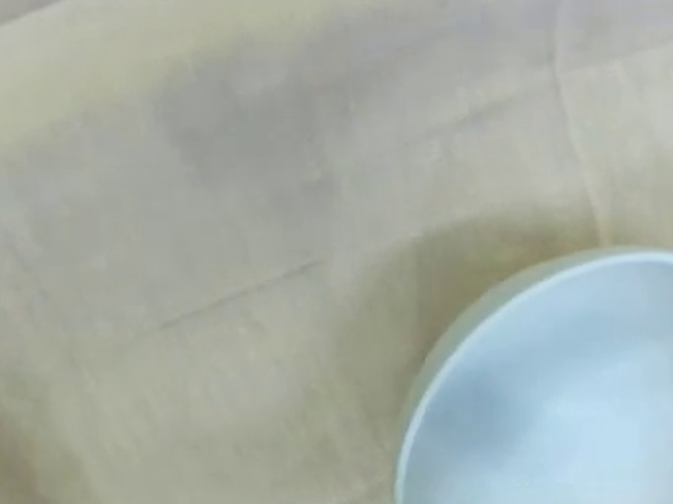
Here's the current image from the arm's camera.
please estimate depth for the surface at (140,174)
(in cm) Number only. Answer: 17.7
what is distance between the surface at (170,10) and the surface at (475,284)
(in cm) Number only. Answer: 11.3
For this photo, is the surface at (475,284) or the surface at (170,10) closer to the camera? Answer: surface at (170,10)
Estimate how far from the lens the surface at (6,225) is. (in cm) Number only. Answer: 17.2
